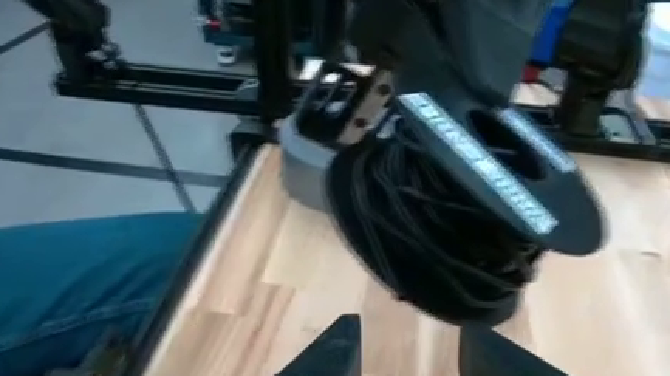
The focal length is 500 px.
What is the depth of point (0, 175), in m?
1.712
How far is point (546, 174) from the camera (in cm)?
12.3
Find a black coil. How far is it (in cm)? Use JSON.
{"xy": [447, 256], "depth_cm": 11.3}
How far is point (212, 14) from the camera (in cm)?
234.5
